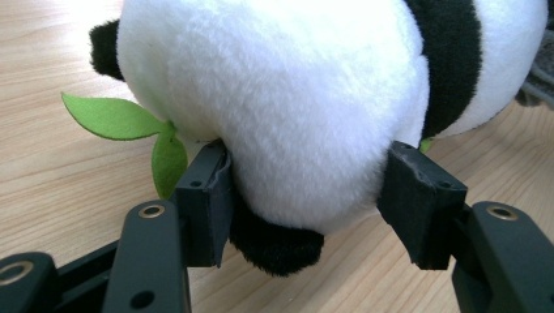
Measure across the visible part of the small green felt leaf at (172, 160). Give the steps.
True size ≈ 1.3 cm
Opposite edges: (152, 160), (186, 160)
Size in pixels = 186 − 152 = 34 px
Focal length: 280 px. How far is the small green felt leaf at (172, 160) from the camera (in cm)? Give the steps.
Distance = focal length × true size ÷ size in pixels = 280 × 1.3 ÷ 34 = 10.7 cm
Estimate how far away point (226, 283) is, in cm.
12.7
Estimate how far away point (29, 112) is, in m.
0.159
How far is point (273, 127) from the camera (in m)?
0.088
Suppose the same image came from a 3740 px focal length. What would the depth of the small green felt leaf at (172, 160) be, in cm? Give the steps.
Distance = focal length × true size ÷ size in pixels = 3740 × 1.3 ÷ 34 = 143.0 cm
